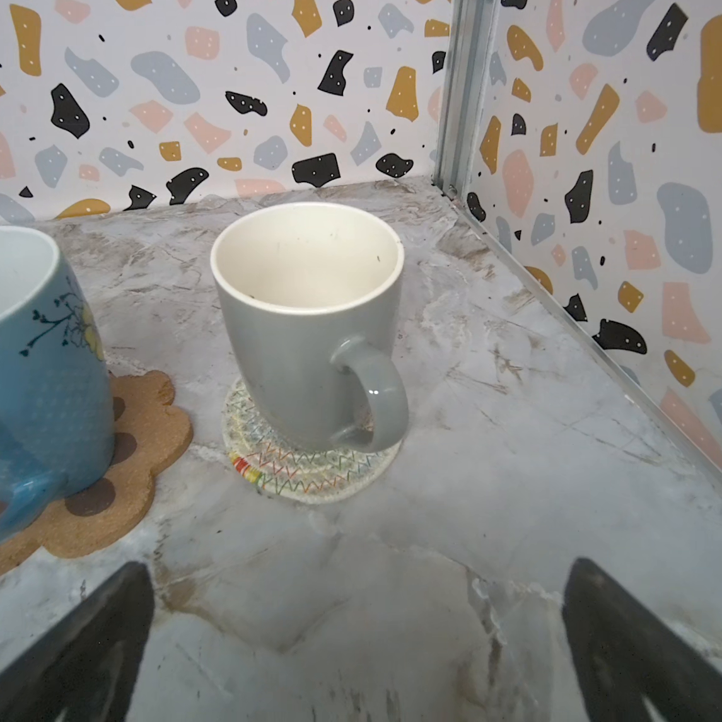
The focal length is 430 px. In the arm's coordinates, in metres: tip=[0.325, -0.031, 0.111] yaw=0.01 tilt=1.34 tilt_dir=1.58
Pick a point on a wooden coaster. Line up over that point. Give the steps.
Wooden coaster: pixel (87, 521)
Where the gripper would land: (353, 704)
Offset right in the picture: about -0.125 m
Offset up in the picture: about 0.064 m
Picture right, in the arm's axes = (cos(yaw), sin(yaw)) = (cos(0.01), sin(0.01)) = (1.000, 0.010)
Picture up, in the arm's axes = (-sin(yaw), cos(yaw)) = (-0.010, 1.000)
Move = offset right * picture right + offset up * picture up = -0.125 * (1.000, 0.010) + 0.064 * (-0.010, 1.000) = (-0.126, 0.063) m
Goal = tip + move = (0.325, -0.031) + (-0.126, 0.063) = (0.199, 0.032) m
Distance to move = sqrt((-0.126)^2 + 0.063^2) = 0.141 m
Lined up before the move (within 0.02 m)? 0.141 >= 0.02, so no
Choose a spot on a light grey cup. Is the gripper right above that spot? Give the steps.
Light grey cup: pixel (306, 263)
Where the gripper would land: (353, 704)
Offset right in the picture: about -0.024 m
Offset up in the picture: about 0.153 m
Picture right, in the arm's axes = (cos(yaw), sin(yaw)) = (cos(0.01), sin(0.01)) = (1.000, 0.010)
Picture up, in the arm's axes = (-sin(yaw), cos(yaw)) = (-0.010, 1.000)
Move = offset right * picture right + offset up * picture up = -0.024 * (1.000, 0.010) + 0.153 * (-0.010, 1.000) = (-0.026, 0.153) m
Goal = tip + move = (0.325, -0.031) + (-0.026, 0.153) = (0.299, 0.122) m
Distance to move = sqrt((-0.026)^2 + 0.153^2) = 0.155 m
Lined up (within 0.02 m)? 0.155 >= 0.02, so no
